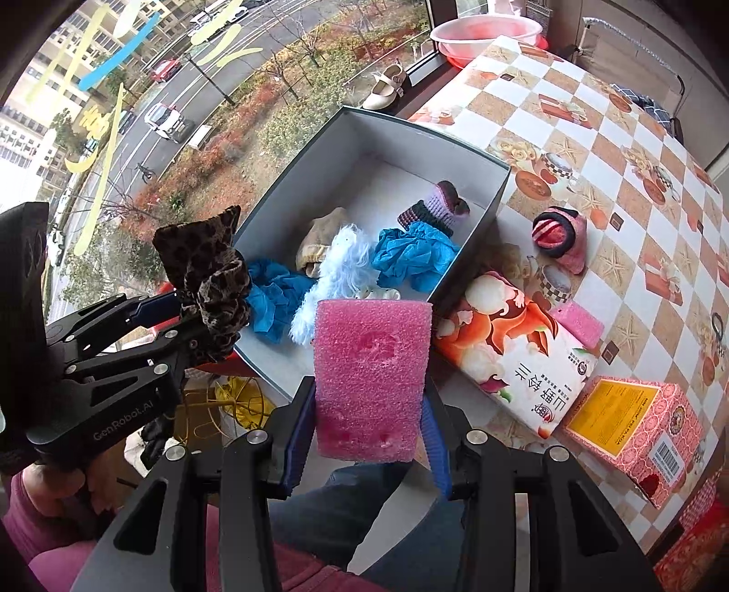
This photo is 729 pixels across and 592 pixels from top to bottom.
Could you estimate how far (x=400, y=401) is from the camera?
0.104 meters

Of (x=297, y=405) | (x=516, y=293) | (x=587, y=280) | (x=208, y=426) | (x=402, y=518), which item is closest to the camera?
(x=297, y=405)

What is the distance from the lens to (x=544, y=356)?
20.9cm

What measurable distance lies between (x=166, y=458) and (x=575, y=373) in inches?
11.20

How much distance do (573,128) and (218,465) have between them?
54.0 cm

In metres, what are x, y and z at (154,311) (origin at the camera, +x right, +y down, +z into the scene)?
(-0.140, 0.000, 0.146)

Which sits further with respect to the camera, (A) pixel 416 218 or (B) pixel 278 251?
(B) pixel 278 251

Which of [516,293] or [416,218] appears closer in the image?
[516,293]

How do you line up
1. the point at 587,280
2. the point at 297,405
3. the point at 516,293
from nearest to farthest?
1. the point at 297,405
2. the point at 516,293
3. the point at 587,280

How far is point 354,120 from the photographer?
28.1cm

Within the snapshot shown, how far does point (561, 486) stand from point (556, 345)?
0.198m

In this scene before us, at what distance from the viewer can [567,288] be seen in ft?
0.876

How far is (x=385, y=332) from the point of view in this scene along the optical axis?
0.336ft

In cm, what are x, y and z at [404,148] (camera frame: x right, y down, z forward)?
(4.3, -19.1, 28.8)

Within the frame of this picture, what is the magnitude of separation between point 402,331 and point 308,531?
313mm

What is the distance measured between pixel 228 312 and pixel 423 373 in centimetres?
9.7

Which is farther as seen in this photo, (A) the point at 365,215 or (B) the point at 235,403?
(B) the point at 235,403

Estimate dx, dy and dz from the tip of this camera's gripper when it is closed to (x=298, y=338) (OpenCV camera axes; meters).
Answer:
(-0.073, -0.009, 0.154)

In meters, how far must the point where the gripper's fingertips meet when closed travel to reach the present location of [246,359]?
0.157

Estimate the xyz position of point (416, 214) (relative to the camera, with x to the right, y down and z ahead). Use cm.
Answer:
(5.1, -10.1, 27.7)

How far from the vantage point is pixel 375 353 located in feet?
0.339

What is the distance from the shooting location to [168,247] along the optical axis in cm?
11.1

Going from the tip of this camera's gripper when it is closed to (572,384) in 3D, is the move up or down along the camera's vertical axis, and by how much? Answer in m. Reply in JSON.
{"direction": "down", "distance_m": 0.029}

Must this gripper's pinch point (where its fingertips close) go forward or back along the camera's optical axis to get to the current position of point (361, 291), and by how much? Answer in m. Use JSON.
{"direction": "forward", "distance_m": 0.141}

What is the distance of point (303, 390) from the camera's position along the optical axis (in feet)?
0.347

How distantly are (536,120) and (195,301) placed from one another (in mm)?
489

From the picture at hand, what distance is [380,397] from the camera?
10.4 cm
